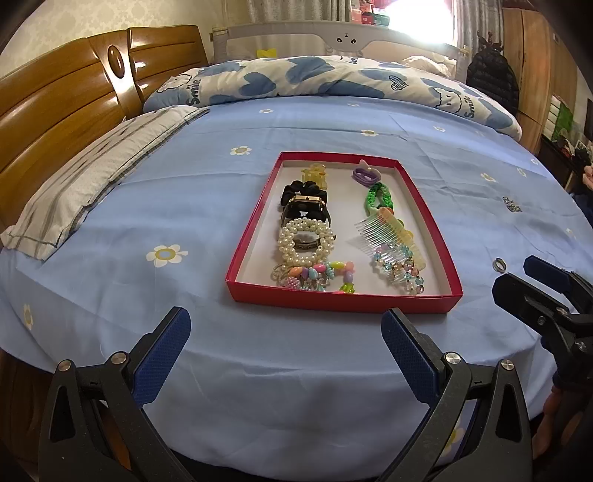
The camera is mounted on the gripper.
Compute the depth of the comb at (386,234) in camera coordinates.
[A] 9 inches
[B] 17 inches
[A]
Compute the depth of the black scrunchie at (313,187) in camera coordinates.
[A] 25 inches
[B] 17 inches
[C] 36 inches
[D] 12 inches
[D]
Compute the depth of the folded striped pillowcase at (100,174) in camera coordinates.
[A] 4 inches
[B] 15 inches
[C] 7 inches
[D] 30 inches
[B]
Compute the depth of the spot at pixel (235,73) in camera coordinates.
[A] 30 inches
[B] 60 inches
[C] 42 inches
[A]
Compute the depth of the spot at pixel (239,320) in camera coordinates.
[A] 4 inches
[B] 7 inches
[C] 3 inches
[B]
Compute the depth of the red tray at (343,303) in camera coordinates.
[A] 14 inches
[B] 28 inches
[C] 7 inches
[C]
